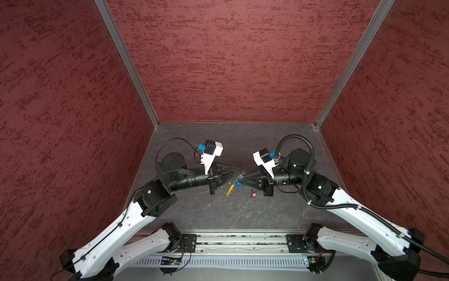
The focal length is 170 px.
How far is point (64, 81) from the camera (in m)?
0.571
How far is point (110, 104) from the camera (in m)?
0.802
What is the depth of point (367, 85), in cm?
83.7
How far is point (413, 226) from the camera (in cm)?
41.8
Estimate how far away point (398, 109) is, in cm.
68.1
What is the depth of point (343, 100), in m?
1.018
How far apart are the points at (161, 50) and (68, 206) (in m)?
0.778
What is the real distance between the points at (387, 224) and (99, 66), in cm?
112.7
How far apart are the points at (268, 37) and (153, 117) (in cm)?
90.0
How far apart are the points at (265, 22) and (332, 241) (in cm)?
92.5
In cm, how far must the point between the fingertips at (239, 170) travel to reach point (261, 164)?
7.4
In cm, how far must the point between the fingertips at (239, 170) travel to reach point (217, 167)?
7.6
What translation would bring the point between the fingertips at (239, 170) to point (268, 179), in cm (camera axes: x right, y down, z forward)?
9.0, 2.7, -0.7
